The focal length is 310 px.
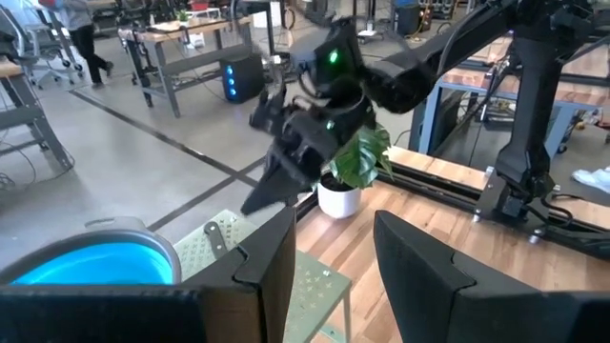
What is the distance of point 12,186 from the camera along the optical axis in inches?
103.00

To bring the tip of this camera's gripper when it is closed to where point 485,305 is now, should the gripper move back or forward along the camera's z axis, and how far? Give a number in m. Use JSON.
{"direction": "back", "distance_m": 0.060}

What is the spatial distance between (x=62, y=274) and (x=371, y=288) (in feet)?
1.45

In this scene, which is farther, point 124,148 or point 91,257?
point 124,148

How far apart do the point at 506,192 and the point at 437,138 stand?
1534 mm

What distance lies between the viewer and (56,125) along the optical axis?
375.1 cm

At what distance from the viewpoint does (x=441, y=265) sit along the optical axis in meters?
0.07

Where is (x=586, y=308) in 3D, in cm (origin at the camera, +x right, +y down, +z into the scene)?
(3.2, 1.5, 3.5)

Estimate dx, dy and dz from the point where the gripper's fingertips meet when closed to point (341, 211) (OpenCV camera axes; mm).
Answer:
(66, 61, 563)

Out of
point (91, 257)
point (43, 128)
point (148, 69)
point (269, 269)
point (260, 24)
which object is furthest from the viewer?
point (260, 24)

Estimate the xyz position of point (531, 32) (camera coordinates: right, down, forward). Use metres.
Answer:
(0.318, -0.201, 0.432)

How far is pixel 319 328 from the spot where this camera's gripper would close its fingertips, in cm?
26.7

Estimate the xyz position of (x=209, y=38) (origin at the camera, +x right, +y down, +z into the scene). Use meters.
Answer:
(-1.433, -1.991, 4.498)

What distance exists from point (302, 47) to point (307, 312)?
296 millimetres

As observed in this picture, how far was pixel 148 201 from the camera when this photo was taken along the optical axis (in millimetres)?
2416

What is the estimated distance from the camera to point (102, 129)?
3.63 m

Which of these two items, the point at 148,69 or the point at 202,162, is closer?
the point at 202,162

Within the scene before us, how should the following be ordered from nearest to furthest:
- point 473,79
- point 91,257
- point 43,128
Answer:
1. point 91,257
2. point 473,79
3. point 43,128

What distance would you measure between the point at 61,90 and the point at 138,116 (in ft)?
7.31

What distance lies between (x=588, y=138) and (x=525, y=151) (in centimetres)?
307.6

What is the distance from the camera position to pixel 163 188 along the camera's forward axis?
2.57 meters

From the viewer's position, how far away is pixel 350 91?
362 mm

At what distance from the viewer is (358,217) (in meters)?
0.69

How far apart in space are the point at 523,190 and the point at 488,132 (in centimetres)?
229.5

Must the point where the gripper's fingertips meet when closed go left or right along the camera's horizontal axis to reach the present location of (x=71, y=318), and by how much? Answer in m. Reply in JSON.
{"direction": "left", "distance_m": 0.037}

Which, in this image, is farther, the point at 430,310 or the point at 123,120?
the point at 123,120

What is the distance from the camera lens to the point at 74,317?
0.04 meters
